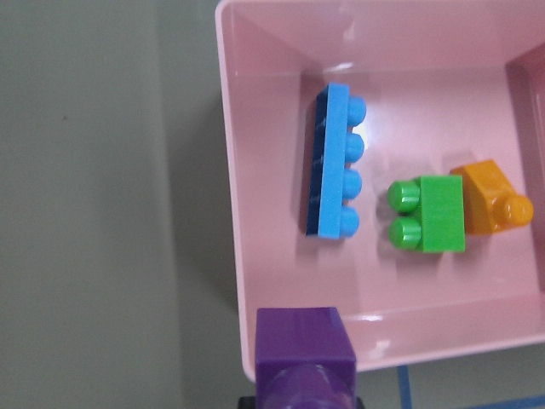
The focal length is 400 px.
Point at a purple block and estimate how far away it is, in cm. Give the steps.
Position in the image: (305, 358)
Edge pixels: (255, 358), (355, 358)
Apparent size = 355 − 255 = 100 px
Real size ≈ 3.2 cm
Distance from the camera = focal length × real size ÷ apparent size = 400 × 3.2 ÷ 100 = 12.8 cm
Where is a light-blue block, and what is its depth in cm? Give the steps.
Position in the image: (335, 185)
Edge pixels: (331, 238), (343, 84)
Apparent size = √((343 − 331)² + (238 − 84)²) = 154 px
Real size ≈ 13.2 cm
Distance from the camera = focal length × real size ÷ apparent size = 400 × 13.2 ÷ 154 = 34.3 cm
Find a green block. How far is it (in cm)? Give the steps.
Position in the image: (428, 200)
Edge pixels: (425, 175), (427, 251)
Apparent size = √((427 − 425)² + (251 − 175)²) = 76 px
Real size ≈ 6.5 cm
Distance from the camera = focal length × real size ÷ apparent size = 400 × 6.5 ÷ 76 = 34.2 cm
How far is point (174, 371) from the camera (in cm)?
33.3
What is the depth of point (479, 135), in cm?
38.9
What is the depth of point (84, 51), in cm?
35.2
